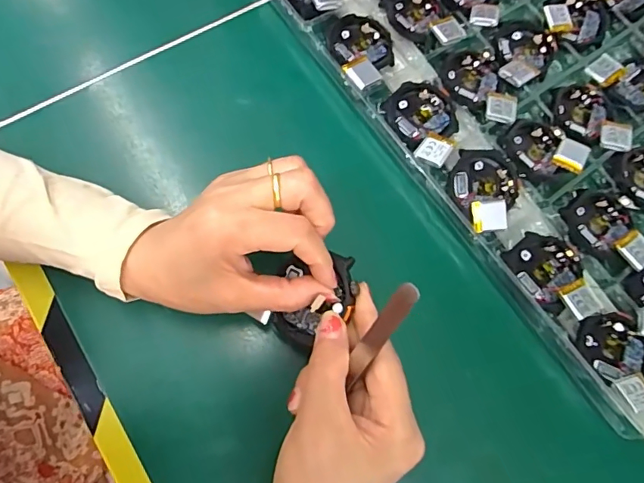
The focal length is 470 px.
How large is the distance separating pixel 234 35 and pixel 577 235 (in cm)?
29.6

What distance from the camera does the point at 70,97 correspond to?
336mm

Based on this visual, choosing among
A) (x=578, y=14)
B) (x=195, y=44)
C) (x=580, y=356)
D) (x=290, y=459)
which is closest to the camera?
(x=290, y=459)

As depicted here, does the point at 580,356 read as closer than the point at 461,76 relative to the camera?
Yes

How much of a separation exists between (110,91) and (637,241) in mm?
391

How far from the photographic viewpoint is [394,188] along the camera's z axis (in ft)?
1.148

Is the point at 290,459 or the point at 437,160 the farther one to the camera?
the point at 437,160

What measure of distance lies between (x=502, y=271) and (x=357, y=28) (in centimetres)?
21.4

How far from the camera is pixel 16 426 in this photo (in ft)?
1.243

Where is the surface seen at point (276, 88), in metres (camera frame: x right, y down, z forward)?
(-0.035, -0.117, 0.355)

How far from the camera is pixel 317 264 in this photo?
0.770ft

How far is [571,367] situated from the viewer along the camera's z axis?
317 millimetres

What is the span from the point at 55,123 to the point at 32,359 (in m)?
0.239

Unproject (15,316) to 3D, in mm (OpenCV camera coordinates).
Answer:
(-304, 75, 451)

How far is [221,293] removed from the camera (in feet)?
0.779

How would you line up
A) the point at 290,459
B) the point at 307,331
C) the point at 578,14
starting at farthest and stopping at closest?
the point at 578,14, the point at 307,331, the point at 290,459

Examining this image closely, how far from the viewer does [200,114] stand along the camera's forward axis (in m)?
0.346

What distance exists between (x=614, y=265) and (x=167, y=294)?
0.993ft

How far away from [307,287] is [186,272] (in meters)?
0.062

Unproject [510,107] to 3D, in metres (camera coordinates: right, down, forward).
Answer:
(0.137, -0.098, 0.348)

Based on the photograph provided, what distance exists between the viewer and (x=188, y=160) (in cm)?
34.0

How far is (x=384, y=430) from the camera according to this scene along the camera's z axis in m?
0.218

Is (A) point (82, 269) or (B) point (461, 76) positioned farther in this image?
(B) point (461, 76)
